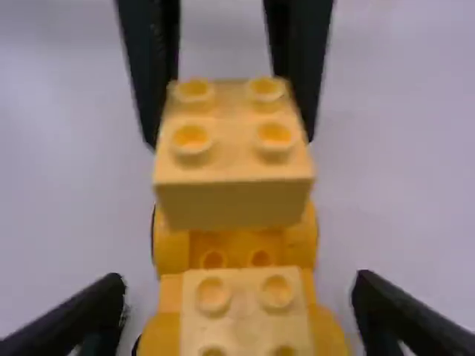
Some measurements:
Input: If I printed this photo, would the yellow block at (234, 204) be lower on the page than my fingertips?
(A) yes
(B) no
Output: B
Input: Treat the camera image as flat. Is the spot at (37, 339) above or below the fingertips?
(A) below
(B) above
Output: A
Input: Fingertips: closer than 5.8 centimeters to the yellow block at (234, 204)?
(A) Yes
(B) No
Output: A
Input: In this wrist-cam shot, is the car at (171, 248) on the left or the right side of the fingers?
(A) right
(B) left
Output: B
